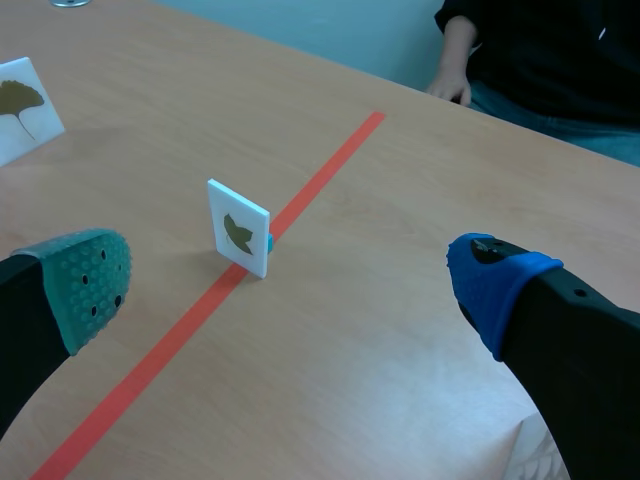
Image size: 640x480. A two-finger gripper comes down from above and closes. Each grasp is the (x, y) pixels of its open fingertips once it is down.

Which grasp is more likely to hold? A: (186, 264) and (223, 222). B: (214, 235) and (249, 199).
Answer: B

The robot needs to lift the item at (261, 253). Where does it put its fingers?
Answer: [[203, 202], [278, 239]]

